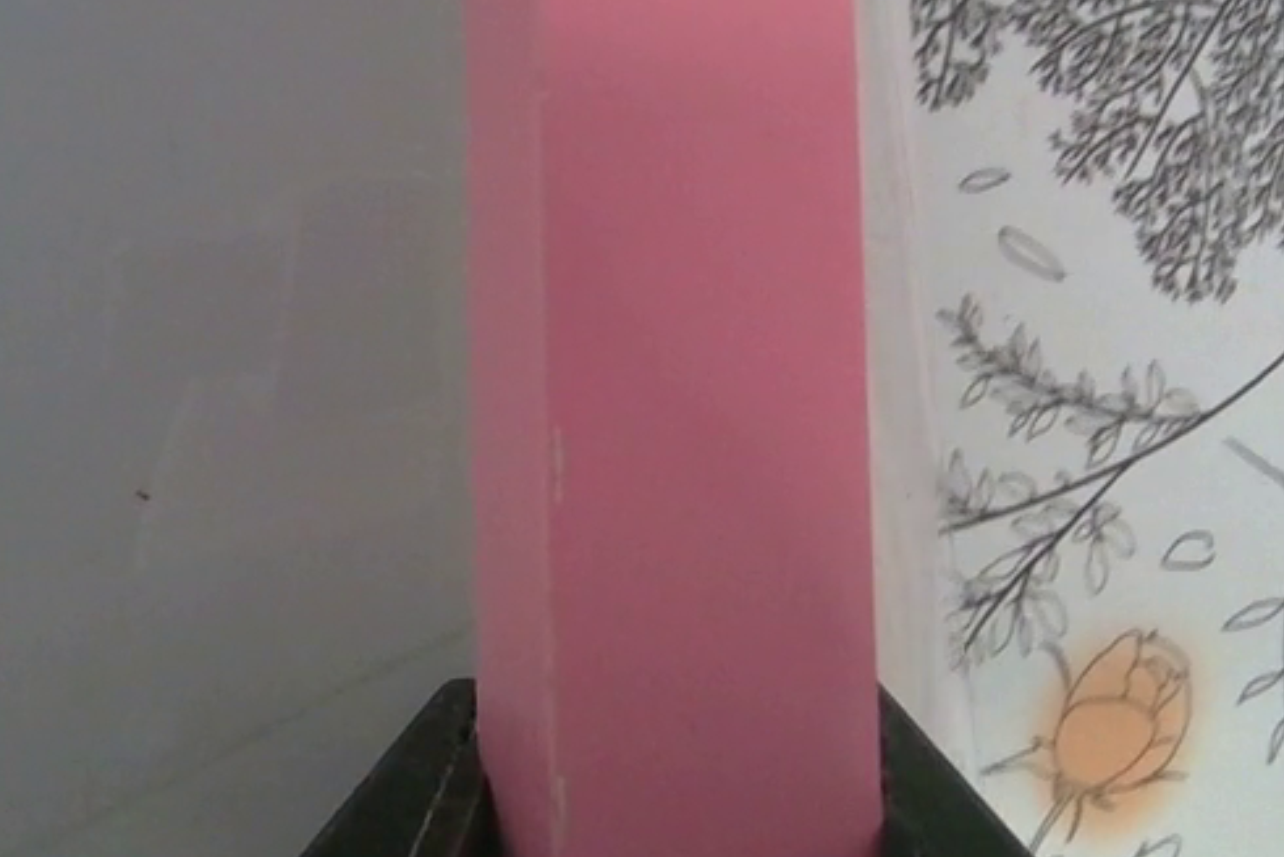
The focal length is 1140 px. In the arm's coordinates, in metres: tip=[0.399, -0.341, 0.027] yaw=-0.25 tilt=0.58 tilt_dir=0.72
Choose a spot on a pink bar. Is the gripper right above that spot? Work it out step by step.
Pink bar: at (661, 30)
Where the gripper would land: (661, 737)
Offset right in the picture ≈ -0.007 m
Offset up in the picture ≈ 0.053 m
Picture right, in the arm's axes = (cos(yaw), sin(yaw)) = (cos(-0.25), sin(-0.25)) = (0.969, -0.247)
Picture up, in the arm's axes = (-sin(yaw), cos(yaw)) = (0.247, 0.969)
Move = offset right × picture right + offset up × picture up = -0.007 × (0.969, -0.247) + 0.053 × (0.247, 0.969) = (0.006, 0.053) m
Goal = tip + move = (0.399, -0.341) + (0.006, 0.053) = (0.405, -0.288) m
Length of the move = √(0.006² + 0.053²) = 0.053 m
Lined up (within 0.02 m)? 0.053 ≥ 0.02, so no
